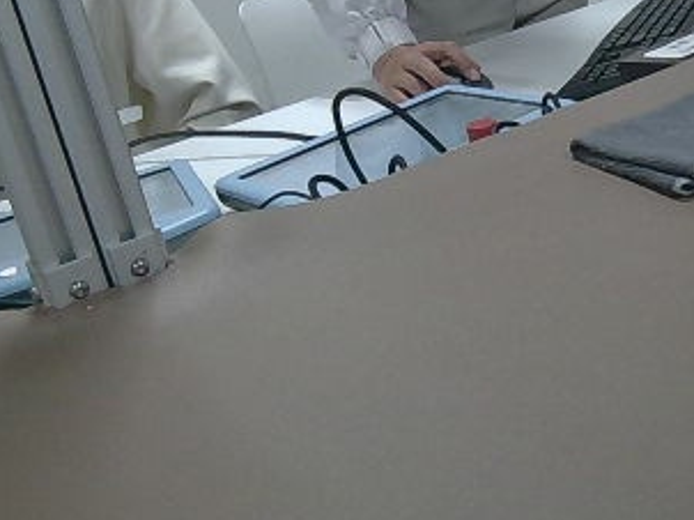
Does the spot at (366, 208) appear deeper in the image than the spot at (405, 104)? Nope
Find the real distance, not the image one, between the spot at (309, 422) and the spot at (564, 268). 0.150m
Is the spot at (564, 268) more remote from the camera than the spot at (290, 449)? Yep
Relative to the spot at (309, 422), how far back does the spot at (433, 187) sit? 0.220m
Is the spot at (54, 116) more distant from the camera than 1.1m? Nope
